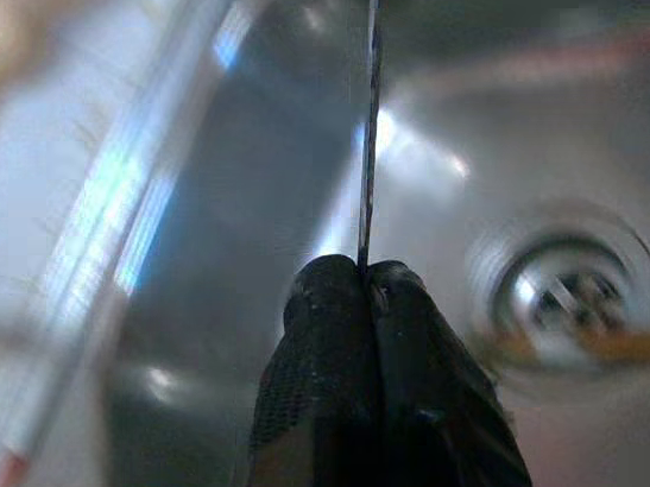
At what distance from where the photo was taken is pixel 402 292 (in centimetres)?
7.8

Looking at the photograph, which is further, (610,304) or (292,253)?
(292,253)

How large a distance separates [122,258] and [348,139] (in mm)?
195

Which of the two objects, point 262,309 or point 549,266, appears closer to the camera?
point 549,266

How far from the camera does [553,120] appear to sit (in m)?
0.303

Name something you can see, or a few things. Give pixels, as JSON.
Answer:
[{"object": "thin metal utensil", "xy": [373, 106]}]

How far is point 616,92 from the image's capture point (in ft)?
0.907

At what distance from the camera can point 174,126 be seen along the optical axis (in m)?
0.332

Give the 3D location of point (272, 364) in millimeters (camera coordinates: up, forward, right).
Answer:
(-17, 70, -8)

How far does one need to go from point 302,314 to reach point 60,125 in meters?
0.371

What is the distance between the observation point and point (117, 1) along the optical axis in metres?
0.371

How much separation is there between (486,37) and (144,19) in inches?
10.53

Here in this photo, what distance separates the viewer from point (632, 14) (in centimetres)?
26.6

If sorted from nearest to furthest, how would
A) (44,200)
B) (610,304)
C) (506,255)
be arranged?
1. (610,304)
2. (506,255)
3. (44,200)

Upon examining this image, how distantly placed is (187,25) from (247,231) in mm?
168

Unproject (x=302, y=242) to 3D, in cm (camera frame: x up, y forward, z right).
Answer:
(0.0, 38.6, -1.8)

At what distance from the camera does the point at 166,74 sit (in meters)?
0.366

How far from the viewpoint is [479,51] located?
0.335 m
